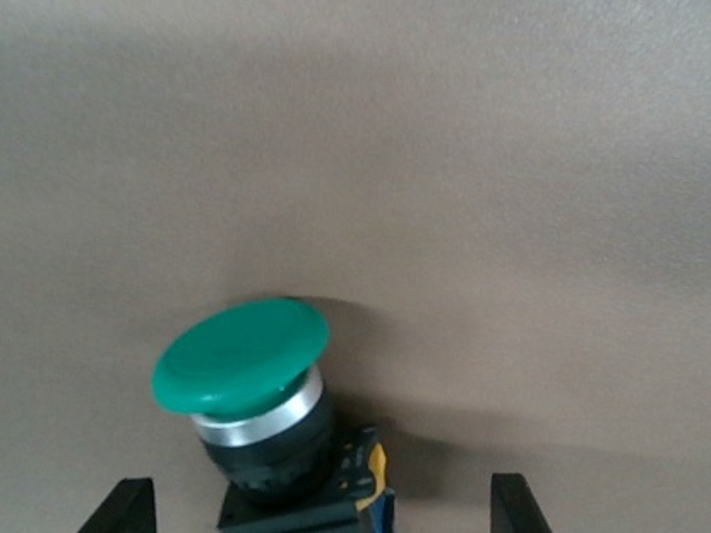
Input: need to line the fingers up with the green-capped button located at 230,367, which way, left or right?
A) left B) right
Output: A)
